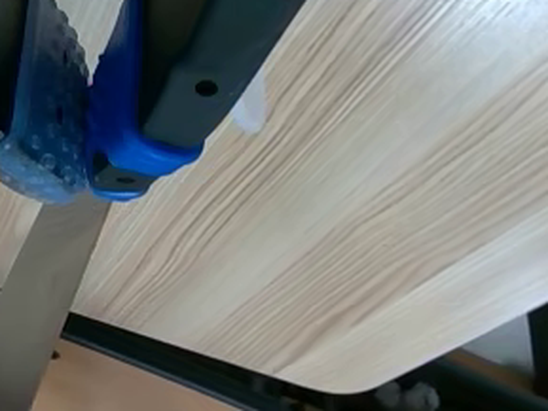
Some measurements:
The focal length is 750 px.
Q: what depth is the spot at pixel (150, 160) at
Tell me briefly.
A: It's roughly 10.5cm from the lens.
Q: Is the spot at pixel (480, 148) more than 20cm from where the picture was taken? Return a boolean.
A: true
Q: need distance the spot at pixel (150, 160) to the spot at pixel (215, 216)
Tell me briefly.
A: I get 35.7cm.
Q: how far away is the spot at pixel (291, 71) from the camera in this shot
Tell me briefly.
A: Estimated at 36.0cm.
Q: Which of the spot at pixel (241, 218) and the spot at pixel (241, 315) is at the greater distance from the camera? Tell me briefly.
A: I think the spot at pixel (241, 315).
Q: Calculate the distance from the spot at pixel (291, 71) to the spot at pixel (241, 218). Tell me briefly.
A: They're about 12.8cm apart.
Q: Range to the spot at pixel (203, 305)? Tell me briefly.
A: Somewhere near 55.9cm.
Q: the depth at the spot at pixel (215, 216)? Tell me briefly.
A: I'd estimate 46.2cm.
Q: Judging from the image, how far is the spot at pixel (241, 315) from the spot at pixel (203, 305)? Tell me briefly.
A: They're about 3.0cm apart.
